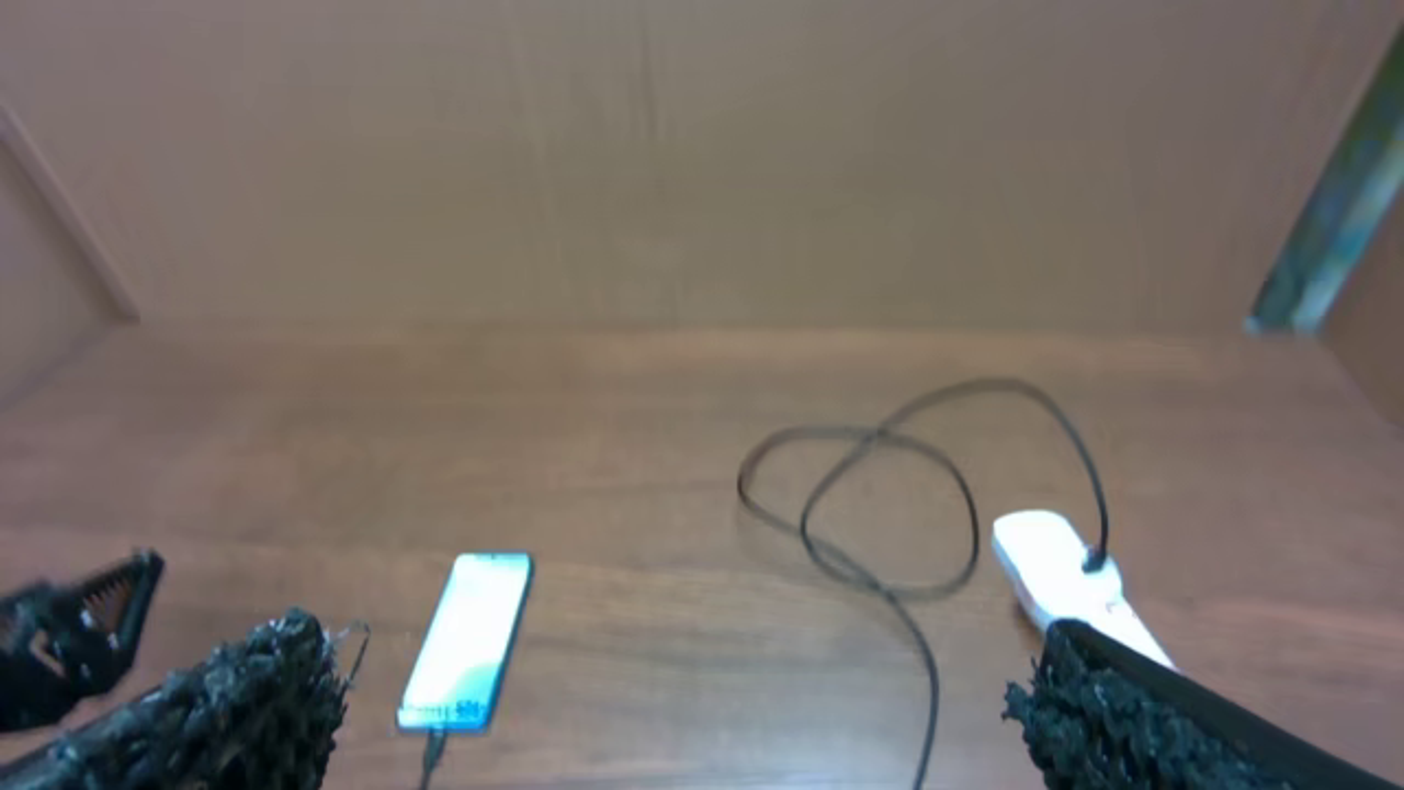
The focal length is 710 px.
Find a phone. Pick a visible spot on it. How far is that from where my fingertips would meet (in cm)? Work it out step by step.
Where the fingertips would meet: pixel (694, 652), depth ≈ 9.5 cm
Phone: pixel (461, 666), depth ≈ 58.4 cm
Ahead = object depth - fingertip depth = 58.4 - 9.5 = 48.9 cm
Right of the fingertips ≈ -19.2 cm
Down from the fingertips ≈ 19.2 cm
Straight-line distance = √(ahead² + right² + down²) = √(48.9² + (-19.2)² + 19.2²) = 55.9 cm
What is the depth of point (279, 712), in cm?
8.0
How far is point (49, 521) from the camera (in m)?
0.767
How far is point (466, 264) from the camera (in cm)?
91.9
